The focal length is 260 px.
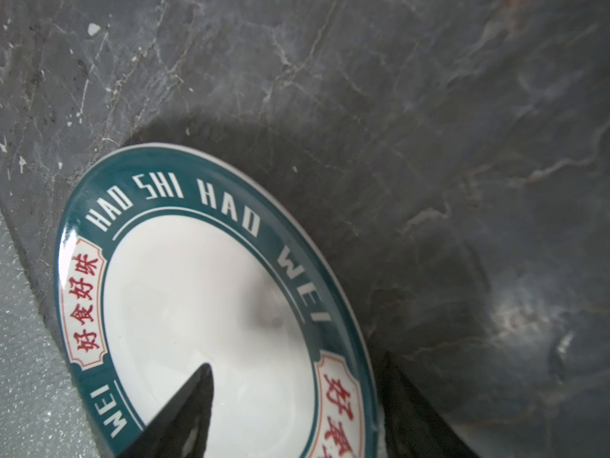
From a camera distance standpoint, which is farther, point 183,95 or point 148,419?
point 148,419

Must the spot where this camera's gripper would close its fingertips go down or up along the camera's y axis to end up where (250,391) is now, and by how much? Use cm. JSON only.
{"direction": "down", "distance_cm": 1.9}

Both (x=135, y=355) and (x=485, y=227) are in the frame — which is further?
(x=135, y=355)

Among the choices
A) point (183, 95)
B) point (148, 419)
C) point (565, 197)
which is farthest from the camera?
point (148, 419)

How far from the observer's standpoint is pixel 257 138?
102 mm

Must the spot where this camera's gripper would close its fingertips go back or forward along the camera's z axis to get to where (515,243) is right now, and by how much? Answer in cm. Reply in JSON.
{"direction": "back", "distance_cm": 2.0}

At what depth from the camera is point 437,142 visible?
79mm

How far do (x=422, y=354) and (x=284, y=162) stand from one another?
8.2 cm

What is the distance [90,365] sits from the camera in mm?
156

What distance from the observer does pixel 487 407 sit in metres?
0.085

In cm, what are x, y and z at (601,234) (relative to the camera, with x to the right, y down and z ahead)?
(7.8, 0.1, 6.8)

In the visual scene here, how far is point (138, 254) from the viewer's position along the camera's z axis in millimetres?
130

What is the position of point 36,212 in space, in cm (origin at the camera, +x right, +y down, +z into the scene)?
(-18.6, -1.0, 17.8)

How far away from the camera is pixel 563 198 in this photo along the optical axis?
0.069 meters

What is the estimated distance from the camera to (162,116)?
11.9 centimetres

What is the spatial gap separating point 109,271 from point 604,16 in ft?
0.682

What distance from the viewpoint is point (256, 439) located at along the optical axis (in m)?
0.121

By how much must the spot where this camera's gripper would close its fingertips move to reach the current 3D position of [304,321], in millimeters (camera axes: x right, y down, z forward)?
(-1, -18, 3)

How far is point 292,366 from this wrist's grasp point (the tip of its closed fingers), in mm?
13

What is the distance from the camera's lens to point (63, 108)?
147mm

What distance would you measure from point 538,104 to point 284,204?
0.265 ft

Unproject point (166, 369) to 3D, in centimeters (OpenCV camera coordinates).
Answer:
(-7.5, 7.1, 13.9)

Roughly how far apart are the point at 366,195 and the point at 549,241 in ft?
0.172

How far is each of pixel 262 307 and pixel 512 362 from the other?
8.8 cm

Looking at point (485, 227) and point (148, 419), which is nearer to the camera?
point (485, 227)

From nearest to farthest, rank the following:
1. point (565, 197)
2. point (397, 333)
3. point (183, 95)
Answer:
point (565, 197) < point (397, 333) < point (183, 95)

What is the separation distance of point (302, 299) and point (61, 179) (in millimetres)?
172
